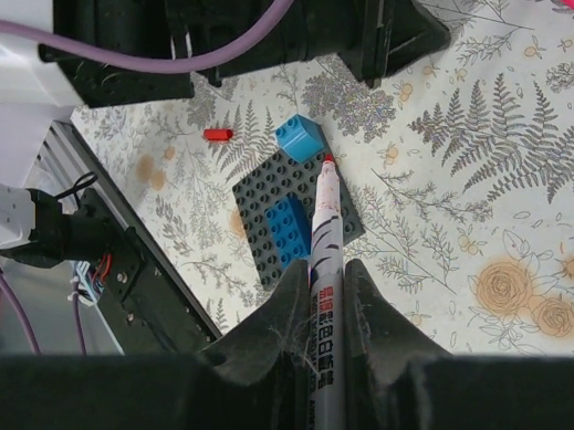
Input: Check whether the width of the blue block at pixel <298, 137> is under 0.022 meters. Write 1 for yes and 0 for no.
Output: 0
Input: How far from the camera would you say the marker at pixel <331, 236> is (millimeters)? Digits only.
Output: 143
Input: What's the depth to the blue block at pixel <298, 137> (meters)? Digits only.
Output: 0.460
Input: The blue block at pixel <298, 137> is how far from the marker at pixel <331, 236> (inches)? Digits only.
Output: 12.9
